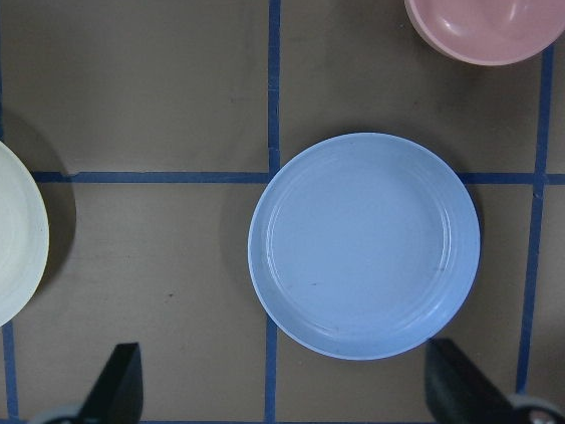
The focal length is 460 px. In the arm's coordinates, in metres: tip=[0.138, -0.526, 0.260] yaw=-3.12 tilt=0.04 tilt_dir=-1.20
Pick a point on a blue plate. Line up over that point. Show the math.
Blue plate: at (365, 233)
Going straight down, the gripper lands at: (264, 232)
Offset right in the picture ≈ 0.092 m
Offset up in the picture ≈ -0.004 m
Picture right, in the arm's axes = (cos(yaw), sin(yaw)) = (cos(-3.12), sin(-3.12)) = (-1.000, -0.022)
Picture up, in the arm's axes = (-sin(yaw), cos(yaw)) = (0.022, -1.000)
Move = offset right × picture right + offset up × picture up = 0.092 × (-1.000, -0.022) + (-0.004) × (0.022, -1.000) = (-0.092, 0.002) m
New position = tip + move = (0.138, -0.526) + (-0.092, 0.002) = (0.046, -0.524) m
Distance to move = √((-0.092)² + 0.002²) = 0.092 m
Lined up to begin with (within 0.02 m)? 0.092 ≥ 0.02, so no
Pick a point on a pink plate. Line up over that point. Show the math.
Pink plate: at (486, 1)
Going straight down, the gripper lands at: (264, 232)
Offset right in the picture ≈ 0.191 m
Offset up in the picture ≈ 0.196 m
Picture right, in the arm's axes = (cos(yaw), sin(yaw)) = (cos(-3.12), sin(-3.12)) = (-1.000, -0.022)
Picture up, in the arm's axes = (-sin(yaw), cos(yaw)) = (0.022, -1.000)
Move = offset right × picture right + offset up × picture up = 0.191 × (-1.000, -0.022) + 0.196 × (0.022, -1.000) = (-0.187, -0.200) m
New position = tip + move = (0.138, -0.526) + (-0.187, -0.200) = (-0.049, -0.726) m
Distance to move = √((-0.187)² + (-0.200)²) = 0.274 m
Lined up to begin with (within 0.02 m)? 0.274 ≥ 0.02, so no
